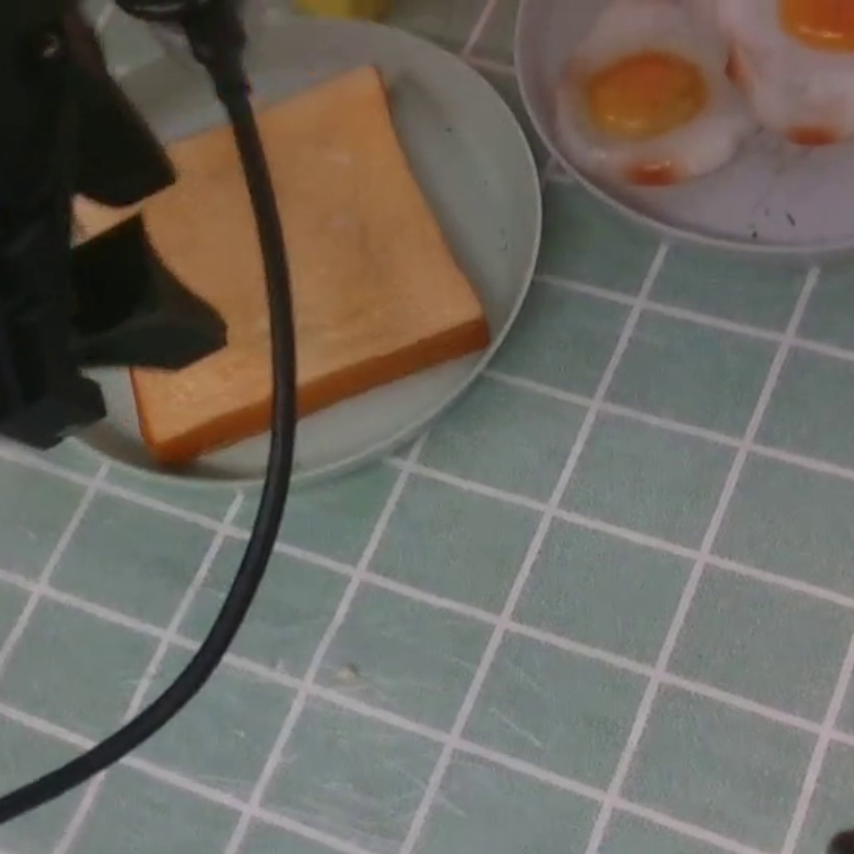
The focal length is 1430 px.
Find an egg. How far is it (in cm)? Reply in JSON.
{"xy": [653, 115], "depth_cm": 48.1}
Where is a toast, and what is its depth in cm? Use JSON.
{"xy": [386, 304], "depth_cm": 45.2}
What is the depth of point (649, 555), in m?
0.429
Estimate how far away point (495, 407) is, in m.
0.461
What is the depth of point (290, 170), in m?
0.485
